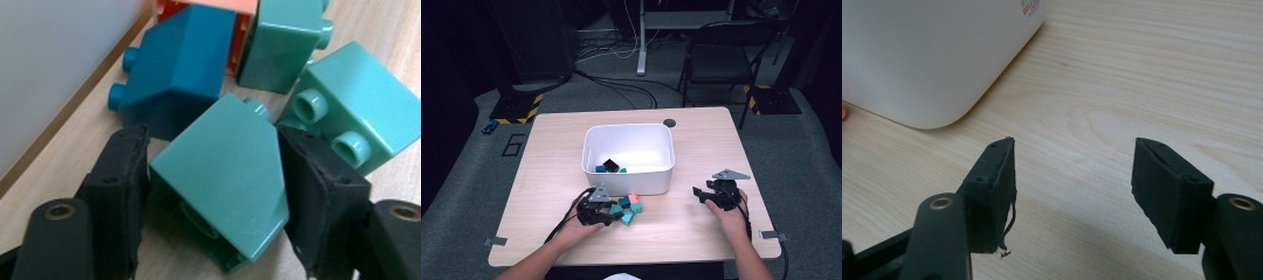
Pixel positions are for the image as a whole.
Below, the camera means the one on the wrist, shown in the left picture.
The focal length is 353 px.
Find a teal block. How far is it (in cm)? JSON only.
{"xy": [221, 179], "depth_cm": 8.2}
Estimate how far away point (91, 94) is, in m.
0.125
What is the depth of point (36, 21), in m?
0.082
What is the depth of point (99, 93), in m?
0.125
